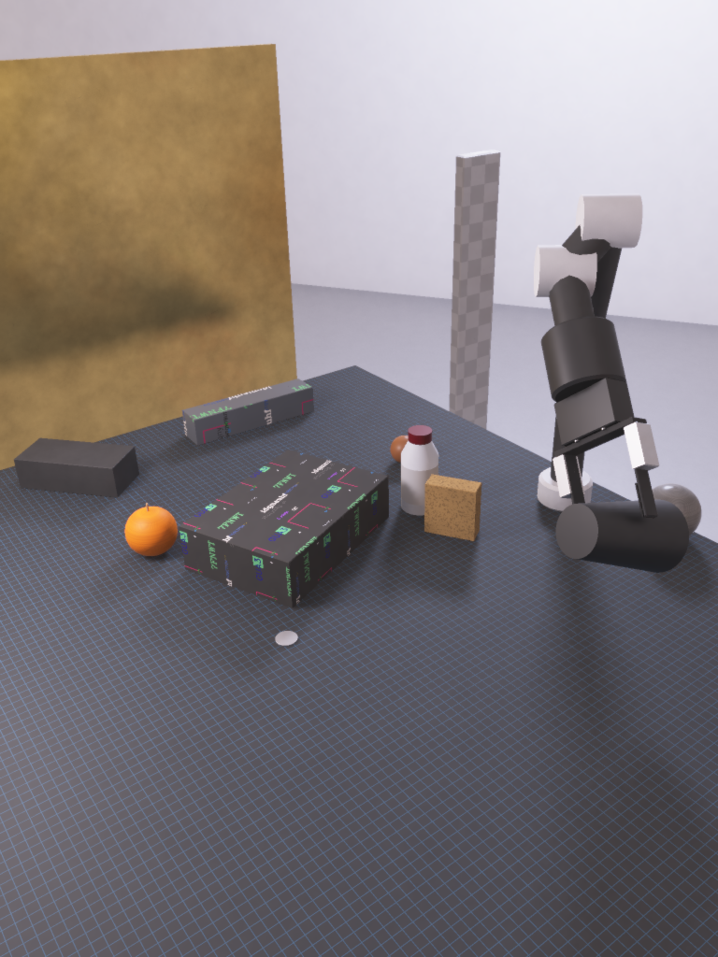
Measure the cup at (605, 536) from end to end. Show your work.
True size ≈ 12.8 cm
Opposite edges: (556, 536), (688, 536)
Apparent size = 688 − 556 = 132 px
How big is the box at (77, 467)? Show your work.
True size ≈ 16.5 cm
Opposite edges: (14, 461), (139, 473)
Apparent size = √((139 − 14)² + (473 − 461)²) = 126 px
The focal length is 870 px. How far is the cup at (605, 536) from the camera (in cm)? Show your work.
Depth = focal length × true size / apparent size = 870 × 12.8 / 132 = 84.4 cm
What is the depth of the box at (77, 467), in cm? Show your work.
Depth = focal length × true size / apparent size = 870 × 16.5 / 126 = 113.9 cm
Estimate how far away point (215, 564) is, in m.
0.99
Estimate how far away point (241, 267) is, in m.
1.61
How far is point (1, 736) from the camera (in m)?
0.80
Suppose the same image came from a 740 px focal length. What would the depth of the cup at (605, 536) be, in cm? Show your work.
Depth = focal length × true size / apparent size = 740 × 12.8 / 132 = 71.8 cm
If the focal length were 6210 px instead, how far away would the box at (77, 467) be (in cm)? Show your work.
Depth = focal length × true size / apparent size = 6210 × 16.5 / 126 = 813.2 cm
